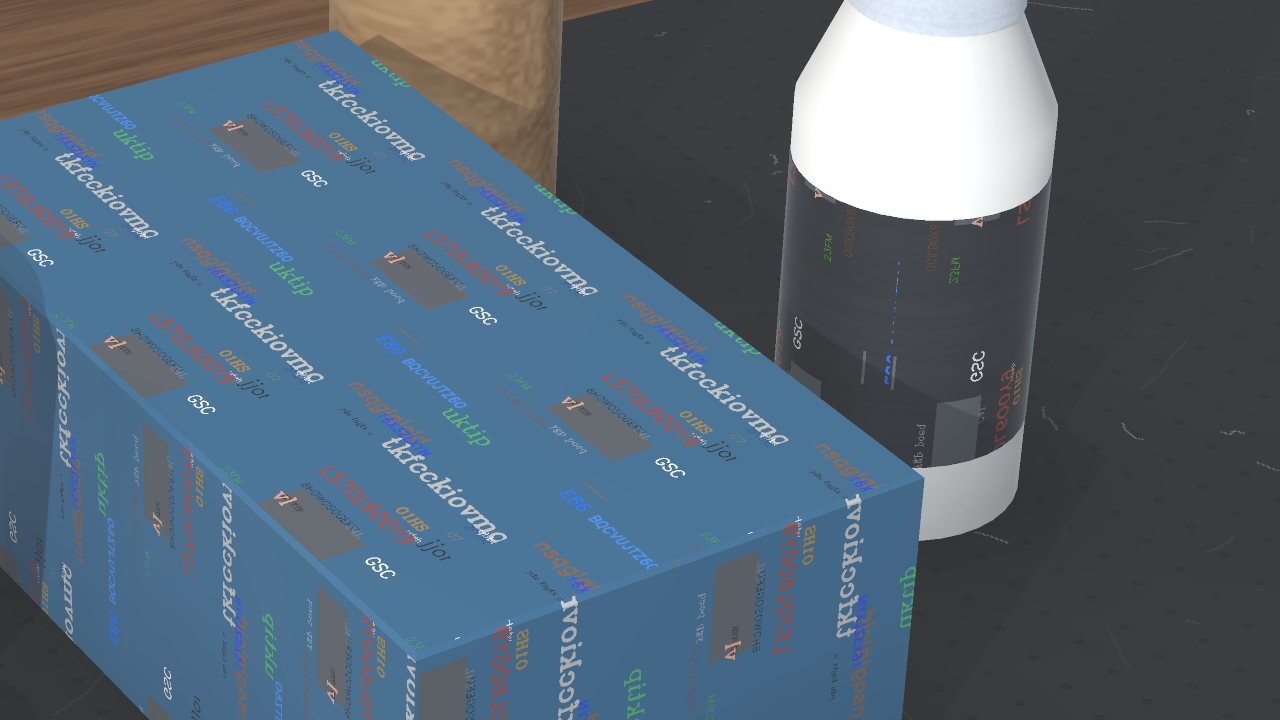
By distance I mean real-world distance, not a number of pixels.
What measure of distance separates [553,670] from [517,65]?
0.642ft

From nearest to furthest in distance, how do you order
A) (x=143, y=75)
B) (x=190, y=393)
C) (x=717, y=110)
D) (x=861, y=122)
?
1. (x=190, y=393)
2. (x=861, y=122)
3. (x=717, y=110)
4. (x=143, y=75)

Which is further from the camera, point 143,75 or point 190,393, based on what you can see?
point 143,75

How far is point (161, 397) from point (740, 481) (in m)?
0.09

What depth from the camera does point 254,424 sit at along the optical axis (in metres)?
0.65

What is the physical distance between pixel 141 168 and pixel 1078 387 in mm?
180

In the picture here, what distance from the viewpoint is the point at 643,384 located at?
668 mm

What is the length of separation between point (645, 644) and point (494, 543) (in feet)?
0.09

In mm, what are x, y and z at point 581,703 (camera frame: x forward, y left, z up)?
(629, 8, -50)

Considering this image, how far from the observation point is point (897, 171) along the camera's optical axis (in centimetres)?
70.5

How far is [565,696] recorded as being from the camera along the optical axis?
626 millimetres

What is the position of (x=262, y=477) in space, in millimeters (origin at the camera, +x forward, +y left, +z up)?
(641, 56, -17)

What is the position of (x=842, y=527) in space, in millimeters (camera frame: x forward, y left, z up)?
(645, -30, -25)

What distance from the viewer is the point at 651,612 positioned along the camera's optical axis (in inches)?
24.75

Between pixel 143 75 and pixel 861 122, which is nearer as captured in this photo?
pixel 861 122

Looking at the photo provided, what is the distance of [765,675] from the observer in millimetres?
650

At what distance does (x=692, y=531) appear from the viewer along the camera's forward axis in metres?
0.63

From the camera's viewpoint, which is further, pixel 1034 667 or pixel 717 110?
pixel 717 110

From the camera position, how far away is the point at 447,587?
0.62m

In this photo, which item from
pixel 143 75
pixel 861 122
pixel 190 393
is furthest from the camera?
pixel 143 75

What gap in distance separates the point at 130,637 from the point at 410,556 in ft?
0.26

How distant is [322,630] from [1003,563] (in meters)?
0.15

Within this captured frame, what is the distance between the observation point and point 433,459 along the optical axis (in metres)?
0.65
